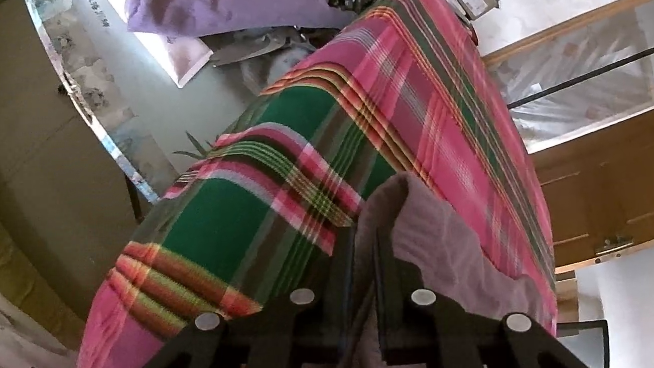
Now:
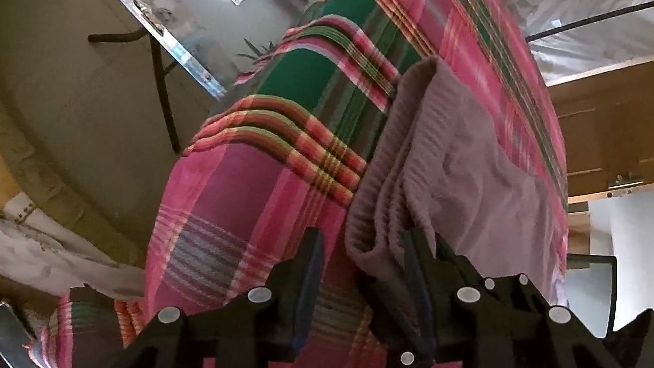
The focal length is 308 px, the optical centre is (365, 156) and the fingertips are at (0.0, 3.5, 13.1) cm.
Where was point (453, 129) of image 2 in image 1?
[433, 270]
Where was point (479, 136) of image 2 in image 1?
[462, 262]
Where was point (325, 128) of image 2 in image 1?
[250, 301]
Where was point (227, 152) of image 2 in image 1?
[124, 327]
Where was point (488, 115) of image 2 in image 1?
[473, 231]
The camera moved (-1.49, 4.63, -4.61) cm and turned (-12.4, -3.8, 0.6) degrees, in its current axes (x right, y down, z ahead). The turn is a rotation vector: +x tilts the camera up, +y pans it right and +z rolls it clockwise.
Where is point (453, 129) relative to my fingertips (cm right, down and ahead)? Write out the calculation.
Match in image 1: (433, 270)
Lens distortion: too large to triangulate
Estimated depth ≈ 19.3 cm
Right of the camera ≈ 5.7 cm
Down from the camera ≈ -1.7 cm
Offset = (right, down, depth) - fingertips = (5.7, -1.7, 19.3) - (0.0, 3.5, 13.1) = (5.7, -5.2, 6.2) cm
Would the fingertips close on that exact spot? no
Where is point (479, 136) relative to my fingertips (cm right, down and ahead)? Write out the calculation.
Match in image 1: (462, 262)
Lens distortion: too large to triangulate
Estimated depth ≈ 21.4 cm
Right of the camera ≈ 8.3 cm
Down from the camera ≈ -1.4 cm
Offset = (right, down, depth) - fingertips = (8.3, -1.4, 21.4) - (0.0, 3.5, 13.1) = (8.3, -4.9, 8.3) cm
Would the fingertips close on that exact spot? no
